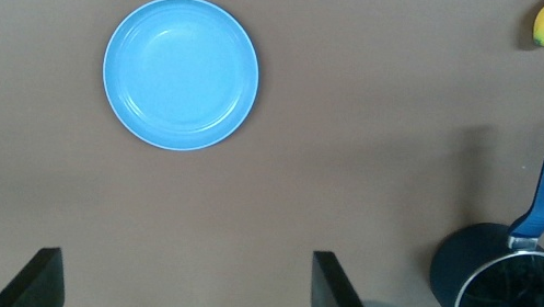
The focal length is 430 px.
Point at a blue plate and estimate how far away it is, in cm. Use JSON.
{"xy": [181, 64], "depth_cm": 55.2}
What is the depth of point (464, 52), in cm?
54.7
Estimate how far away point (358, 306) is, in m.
0.116
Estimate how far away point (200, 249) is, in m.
0.618
